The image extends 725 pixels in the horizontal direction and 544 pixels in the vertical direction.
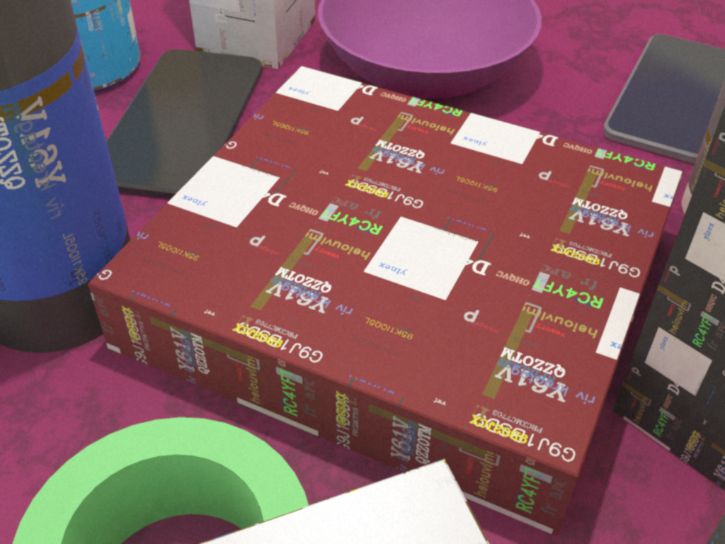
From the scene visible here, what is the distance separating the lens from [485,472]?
0.368 metres

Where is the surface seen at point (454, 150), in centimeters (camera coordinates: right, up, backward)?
(5.2, 6.9, -48.8)

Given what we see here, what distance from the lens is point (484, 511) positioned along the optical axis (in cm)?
38.4

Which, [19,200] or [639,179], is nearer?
[19,200]

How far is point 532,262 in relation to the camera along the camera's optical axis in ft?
1.395

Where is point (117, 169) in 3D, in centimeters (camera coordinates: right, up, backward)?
(-15.4, 6.4, -53.9)

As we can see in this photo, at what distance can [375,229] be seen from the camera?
0.441 m

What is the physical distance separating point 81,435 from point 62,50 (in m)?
0.179

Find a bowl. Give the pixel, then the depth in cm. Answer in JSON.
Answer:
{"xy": [430, 42], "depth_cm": 65.8}

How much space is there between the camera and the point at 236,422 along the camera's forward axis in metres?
0.417

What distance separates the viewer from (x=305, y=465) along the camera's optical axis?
40.0 centimetres

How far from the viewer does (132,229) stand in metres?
0.513

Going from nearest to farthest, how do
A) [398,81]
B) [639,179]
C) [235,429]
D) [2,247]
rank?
[235,429]
[2,247]
[639,179]
[398,81]

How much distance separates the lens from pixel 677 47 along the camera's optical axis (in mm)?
648

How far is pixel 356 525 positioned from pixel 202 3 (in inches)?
19.87

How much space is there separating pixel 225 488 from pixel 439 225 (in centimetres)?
17.2

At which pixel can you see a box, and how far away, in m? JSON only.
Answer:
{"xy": [401, 284], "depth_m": 0.414}

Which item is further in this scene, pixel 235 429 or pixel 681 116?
pixel 681 116

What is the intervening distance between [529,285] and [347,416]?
0.108m
